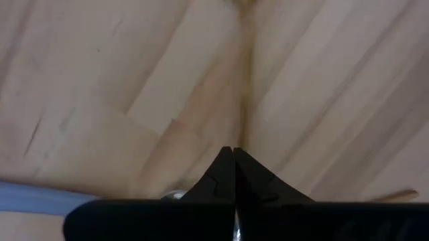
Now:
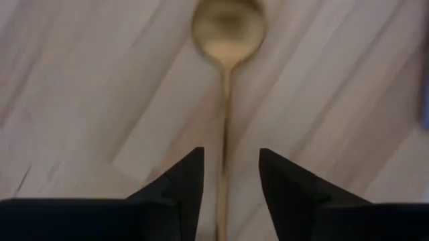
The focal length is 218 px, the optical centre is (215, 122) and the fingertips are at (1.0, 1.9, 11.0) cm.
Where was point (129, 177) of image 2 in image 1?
[144, 128]
